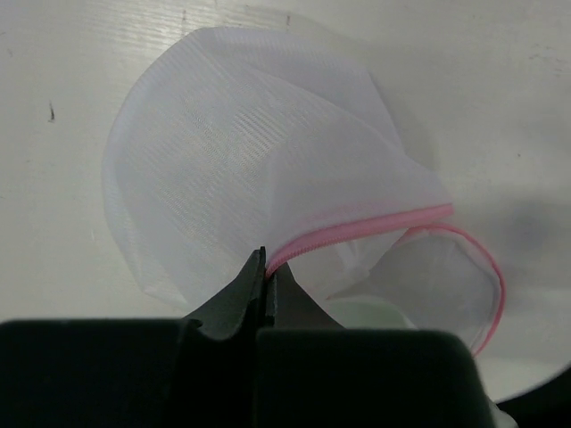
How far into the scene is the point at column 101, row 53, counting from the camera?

I'd estimate 21.9 centimeters.

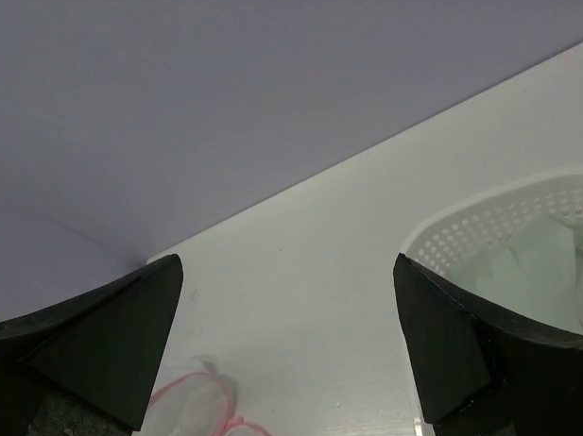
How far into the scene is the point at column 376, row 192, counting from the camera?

I'd estimate 60.5 centimeters.

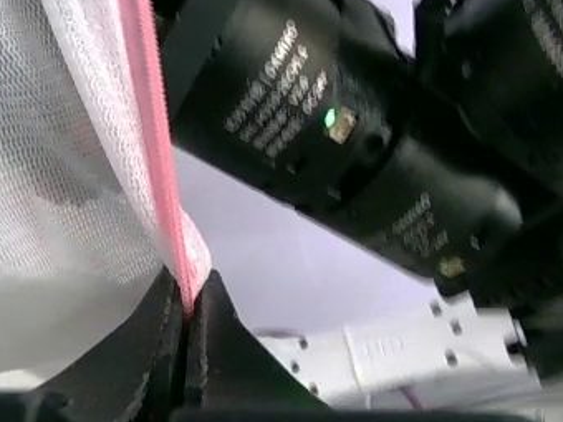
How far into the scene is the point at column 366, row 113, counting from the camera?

I'd estimate 16.8 centimeters.

